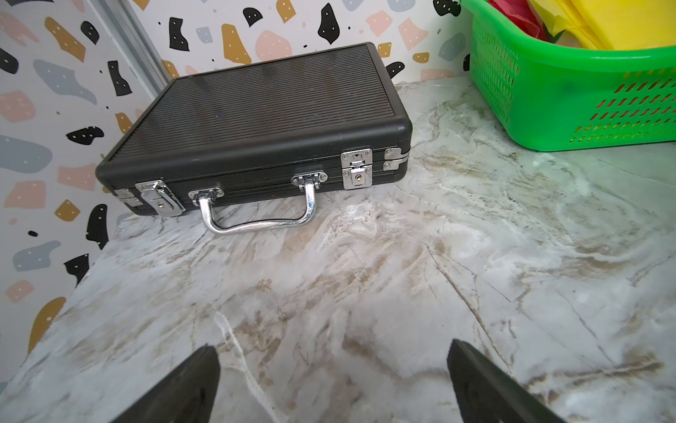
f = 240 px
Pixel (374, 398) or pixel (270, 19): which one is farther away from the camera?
pixel (270, 19)
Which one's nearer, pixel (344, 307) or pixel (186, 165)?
pixel (344, 307)
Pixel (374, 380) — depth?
14.6cm
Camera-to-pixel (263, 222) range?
22.7cm
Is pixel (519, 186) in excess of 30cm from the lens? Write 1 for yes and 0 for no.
0
